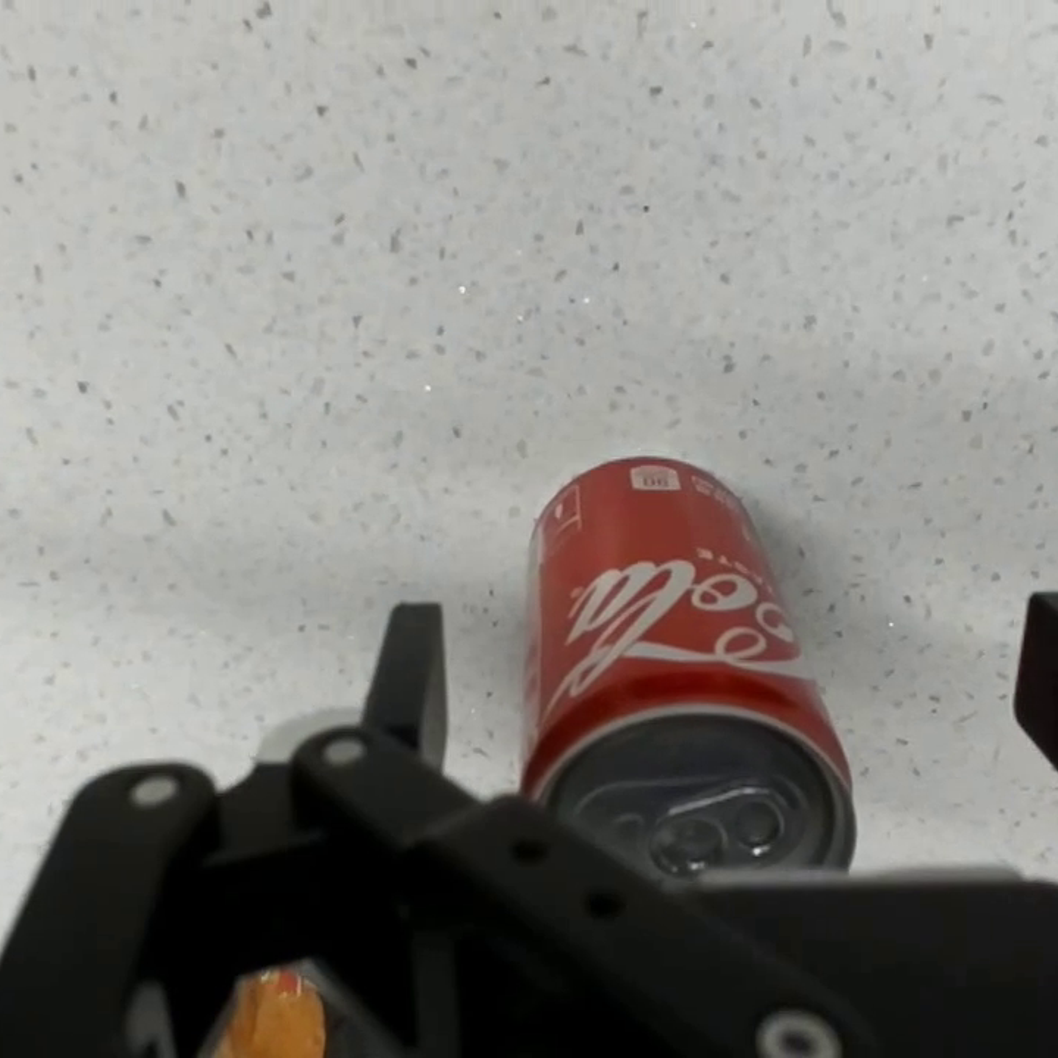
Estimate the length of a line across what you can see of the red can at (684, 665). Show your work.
Physical size: about 4.9 cm
Endpoints: (526, 677), (801, 657)
Size in the image = sqrt((801 - 526)^2 + (677 - 657)^2) = 276 px
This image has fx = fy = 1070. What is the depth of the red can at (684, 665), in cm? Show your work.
Depth = focal length * physical size / size in the image = 1070 * 4.9 / 276 = 19.0 cm
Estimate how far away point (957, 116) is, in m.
0.225
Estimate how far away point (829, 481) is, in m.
0.261
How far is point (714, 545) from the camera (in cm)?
21.5
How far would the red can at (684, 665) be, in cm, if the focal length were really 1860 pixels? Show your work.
Depth = focal length * physical size / size in the image = 1860 * 4.9 / 276 = 33.0 cm
